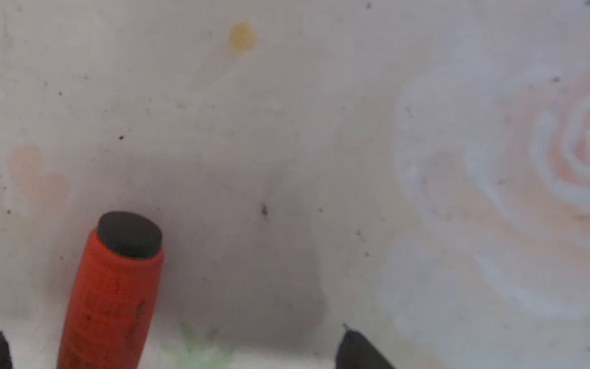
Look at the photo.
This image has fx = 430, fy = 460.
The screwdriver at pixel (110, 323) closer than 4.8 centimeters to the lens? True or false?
false
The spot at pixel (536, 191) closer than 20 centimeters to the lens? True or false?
true
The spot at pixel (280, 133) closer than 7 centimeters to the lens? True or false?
false
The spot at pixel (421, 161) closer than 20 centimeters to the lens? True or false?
true
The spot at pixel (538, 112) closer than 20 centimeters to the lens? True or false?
true
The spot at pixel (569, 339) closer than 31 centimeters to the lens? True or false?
true
